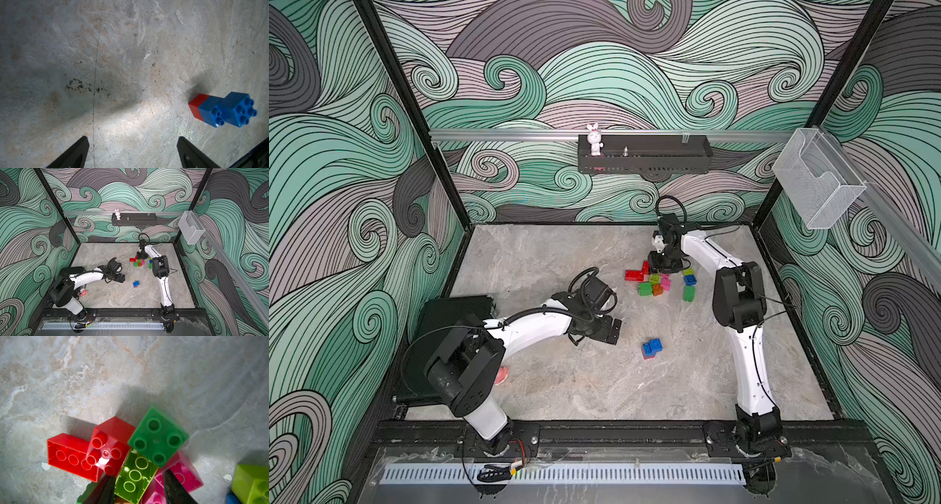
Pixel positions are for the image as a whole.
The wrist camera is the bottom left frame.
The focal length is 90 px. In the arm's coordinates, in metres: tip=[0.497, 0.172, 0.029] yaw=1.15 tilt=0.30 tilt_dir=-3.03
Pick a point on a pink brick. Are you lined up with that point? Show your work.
Pink brick: at (182, 475)
Spot straight below the gripper: (137, 472)
Offset right in the image ≈ 0.042 m
Offset up in the image ≈ 0.004 m
Image right, in the arm's axes = (cos(yaw), sin(yaw)) = (cos(1.15), sin(1.15)) = (0.408, 0.913)
Image up, in the arm's axes = (-sin(yaw), cos(yaw)) = (-0.913, 0.408)
Move = offset right · image right + offset up · image up = 0.042 · (0.408, 0.913) + 0.004 · (-0.913, 0.408) = (0.013, 0.040) m
New position = tip + move = (0.497, 0.172) + (0.013, 0.040) = (0.510, 0.212) m
Length of the move = √(0.013² + 0.040²) = 0.042 m
Lined up (within 0.02 m)? 0.042 ≥ 0.02, so no
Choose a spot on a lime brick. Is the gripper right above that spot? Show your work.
Lime brick: at (131, 484)
Spot straight below the gripper: (137, 472)
Offset right in the image ≈ -0.004 m
Offset up in the image ≈ -0.004 m
Image right, in the arm's axes = (cos(yaw), sin(yaw)) = (cos(1.15), sin(1.15)) = (0.408, 0.913)
Image up, in the arm's axes = (-sin(yaw), cos(yaw)) = (-0.913, 0.408)
Move = offset right · image right + offset up · image up = -0.004 · (0.408, 0.913) + (-0.004) · (-0.913, 0.408) = (0.002, -0.005) m
New position = tip + move = (0.497, 0.172) + (0.002, -0.005) = (0.499, 0.167) m
Length of the move = √(0.002² + (-0.005)²) = 0.005 m
Lined up (within 0.02 m)? 0.005 < 0.02, so yes
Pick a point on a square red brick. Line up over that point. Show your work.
Square red brick: at (109, 446)
Spot straight below the gripper: (137, 472)
Offset right in the image ≈ -0.024 m
Offset up in the image ≈ 0.030 m
Image right, in the arm's axes = (cos(yaw), sin(yaw)) = (cos(1.15), sin(1.15)) = (0.408, 0.913)
Image up, in the arm's axes = (-sin(yaw), cos(yaw)) = (-0.913, 0.408)
Move = offset right · image right + offset up · image up = -0.024 · (0.408, 0.913) + 0.030 · (-0.913, 0.408) = (-0.037, -0.010) m
New position = tip + move = (0.497, 0.172) + (-0.037, -0.010) = (0.460, 0.162) m
Length of the move = √((-0.037)² + (-0.010)²) = 0.038 m
Already lined up (within 0.02 m)? 0.038 ≥ 0.02, so no
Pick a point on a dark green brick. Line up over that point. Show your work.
Dark green brick: at (158, 436)
Spot straight below the gripper: (137, 472)
Offset right in the image ≈ 0.017 m
Offset up in the image ≈ 0.046 m
Image right, in the arm's axes = (cos(yaw), sin(yaw)) = (cos(1.15), sin(1.15)) = (0.408, 0.913)
Image up, in the arm's axes = (-sin(yaw), cos(yaw)) = (-0.913, 0.408)
Move = offset right · image right + offset up · image up = 0.017 · (0.408, 0.913) + 0.046 · (-0.913, 0.408) = (-0.035, 0.034) m
New position = tip + move = (0.497, 0.172) + (-0.035, 0.034) = (0.462, 0.206) m
Length of the move = √((-0.035)² + 0.034²) = 0.049 m
Already lined up (within 0.02 m)? 0.049 ≥ 0.02, so no
